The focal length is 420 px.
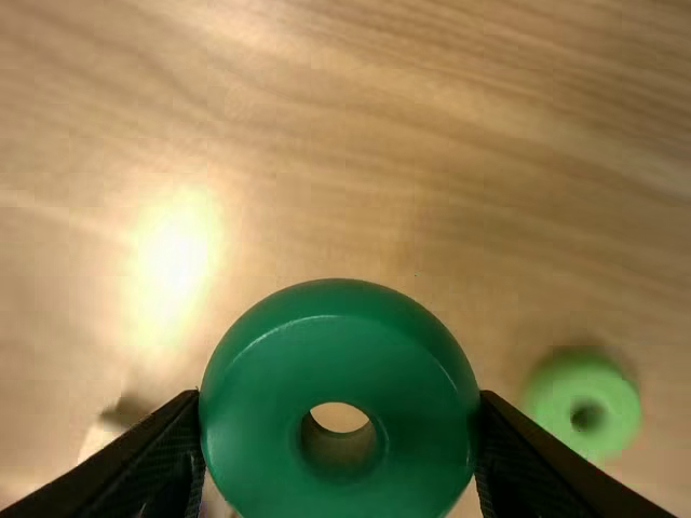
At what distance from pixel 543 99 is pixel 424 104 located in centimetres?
5.3

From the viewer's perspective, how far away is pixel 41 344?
223 mm

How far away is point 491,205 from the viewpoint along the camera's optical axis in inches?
7.75

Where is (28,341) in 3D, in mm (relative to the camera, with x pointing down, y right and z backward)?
(44, -167, -223)

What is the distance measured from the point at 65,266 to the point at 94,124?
74 mm

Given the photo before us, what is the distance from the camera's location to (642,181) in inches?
7.53

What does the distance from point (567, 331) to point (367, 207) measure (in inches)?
4.60

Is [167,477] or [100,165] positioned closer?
[167,477]

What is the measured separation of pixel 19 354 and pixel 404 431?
0.234 metres

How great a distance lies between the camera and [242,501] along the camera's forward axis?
0.085 meters

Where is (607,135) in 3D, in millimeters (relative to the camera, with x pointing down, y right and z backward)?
(-57, 122, -188)

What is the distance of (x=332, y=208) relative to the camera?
0.201 meters

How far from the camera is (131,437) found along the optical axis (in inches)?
2.76

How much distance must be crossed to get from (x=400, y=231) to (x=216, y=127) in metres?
0.100

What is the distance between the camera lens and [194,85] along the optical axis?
193 millimetres

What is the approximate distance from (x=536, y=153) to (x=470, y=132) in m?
0.032

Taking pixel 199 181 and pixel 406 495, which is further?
pixel 199 181

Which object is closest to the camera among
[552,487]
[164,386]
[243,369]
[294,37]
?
[552,487]

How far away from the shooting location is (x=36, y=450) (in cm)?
23.5

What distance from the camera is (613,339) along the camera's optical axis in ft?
0.676

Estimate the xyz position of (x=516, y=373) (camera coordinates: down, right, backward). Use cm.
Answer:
(5.8, 9.1, -21.2)

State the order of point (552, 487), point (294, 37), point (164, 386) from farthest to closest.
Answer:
point (164, 386), point (294, 37), point (552, 487)

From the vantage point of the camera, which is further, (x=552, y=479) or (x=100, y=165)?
(x=100, y=165)
